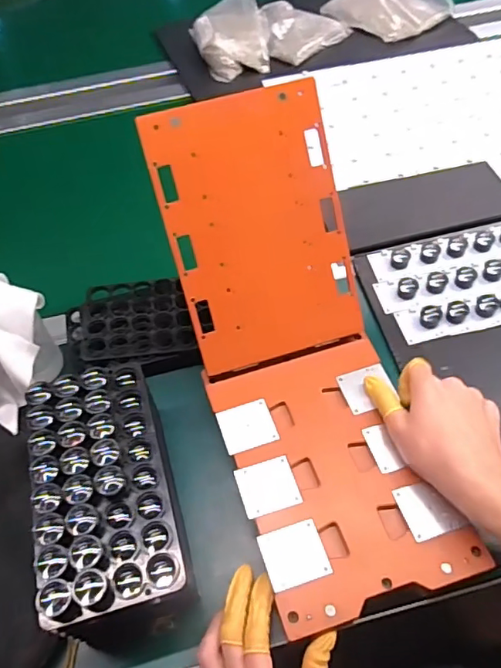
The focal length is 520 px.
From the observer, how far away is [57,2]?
1.20 m

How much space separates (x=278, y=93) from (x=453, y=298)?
0.931ft

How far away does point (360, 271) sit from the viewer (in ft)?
2.00

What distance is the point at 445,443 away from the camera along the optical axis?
406 mm

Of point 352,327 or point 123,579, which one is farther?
point 352,327

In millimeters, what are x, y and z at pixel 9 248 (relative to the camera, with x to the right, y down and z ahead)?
(-437, -154, 944)

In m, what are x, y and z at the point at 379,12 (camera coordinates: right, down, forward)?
(0.216, -0.538, 0.915)

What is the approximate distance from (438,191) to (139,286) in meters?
0.40

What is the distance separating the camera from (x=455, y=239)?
0.62 metres

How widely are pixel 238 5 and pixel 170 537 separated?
877mm

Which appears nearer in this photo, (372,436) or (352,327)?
(372,436)

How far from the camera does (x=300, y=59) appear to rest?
2.850 feet

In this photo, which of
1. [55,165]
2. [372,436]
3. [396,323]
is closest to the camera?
[372,436]

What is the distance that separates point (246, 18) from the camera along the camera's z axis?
877 millimetres

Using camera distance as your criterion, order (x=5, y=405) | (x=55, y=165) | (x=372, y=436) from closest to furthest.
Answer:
1. (x=372, y=436)
2. (x=5, y=405)
3. (x=55, y=165)

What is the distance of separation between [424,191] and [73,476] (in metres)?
0.55

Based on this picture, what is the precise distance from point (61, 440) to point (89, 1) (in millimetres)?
1186

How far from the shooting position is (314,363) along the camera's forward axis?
0.51 m

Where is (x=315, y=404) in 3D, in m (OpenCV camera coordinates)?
(0.061, 0.066, 0.483)

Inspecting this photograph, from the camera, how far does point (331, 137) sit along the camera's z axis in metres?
0.73

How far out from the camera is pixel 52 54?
1236 millimetres

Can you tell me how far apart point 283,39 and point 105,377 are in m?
0.72

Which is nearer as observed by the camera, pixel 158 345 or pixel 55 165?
pixel 158 345
